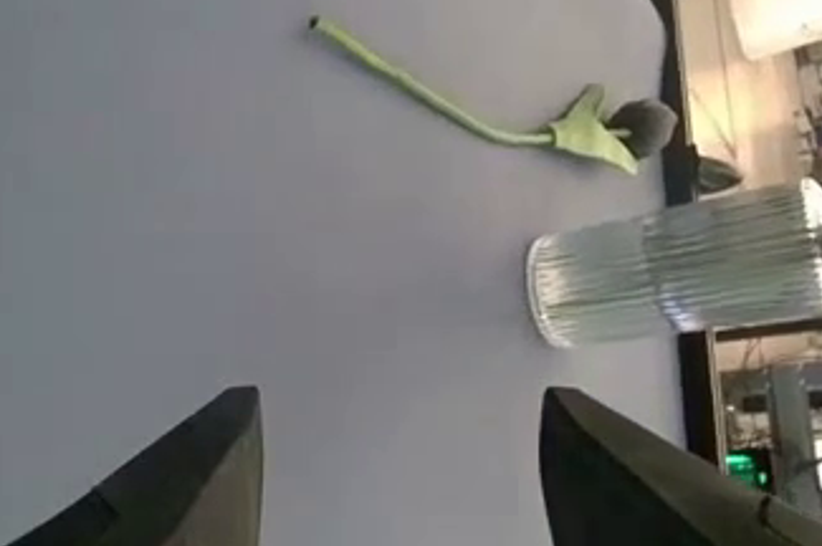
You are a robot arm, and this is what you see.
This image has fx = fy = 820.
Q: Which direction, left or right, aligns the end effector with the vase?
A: To bring the tool in line with the vase, nudge it right.
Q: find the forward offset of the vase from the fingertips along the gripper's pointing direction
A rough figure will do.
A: In the pointing direction, the distance still to close between the jaws and the vase is 21 centimetres.
